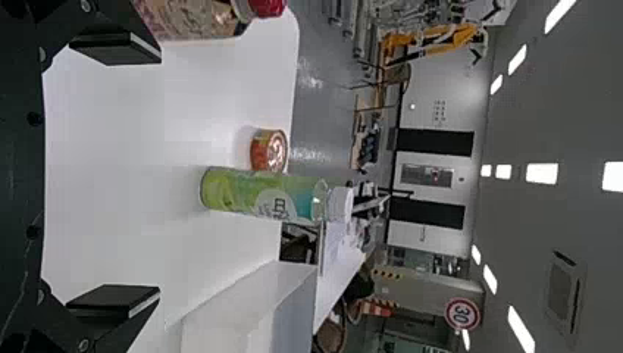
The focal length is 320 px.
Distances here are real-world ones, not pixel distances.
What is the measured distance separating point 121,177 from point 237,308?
8.82 inches

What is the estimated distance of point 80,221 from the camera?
0.827 feet

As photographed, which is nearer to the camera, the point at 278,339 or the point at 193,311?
the point at 193,311

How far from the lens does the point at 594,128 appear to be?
331.7cm

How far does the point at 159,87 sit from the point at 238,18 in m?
0.121

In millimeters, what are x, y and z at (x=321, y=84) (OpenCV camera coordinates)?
(99, -991, 3469)

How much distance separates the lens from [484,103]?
637.4 centimetres

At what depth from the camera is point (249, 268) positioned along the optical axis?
1.748ft

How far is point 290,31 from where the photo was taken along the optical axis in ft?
1.910

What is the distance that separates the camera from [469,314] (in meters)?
4.466

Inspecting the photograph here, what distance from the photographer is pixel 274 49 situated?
1.748 feet

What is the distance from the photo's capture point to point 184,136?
35.1cm

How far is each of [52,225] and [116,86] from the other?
0.122m

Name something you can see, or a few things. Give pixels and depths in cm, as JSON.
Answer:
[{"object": "white-capped bottle", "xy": [275, 199], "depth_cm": 34.8}]

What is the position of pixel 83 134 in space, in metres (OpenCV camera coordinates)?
(-0.179, -0.032, 0.246)

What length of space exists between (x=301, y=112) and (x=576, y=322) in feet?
11.242

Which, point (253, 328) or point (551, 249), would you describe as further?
point (551, 249)
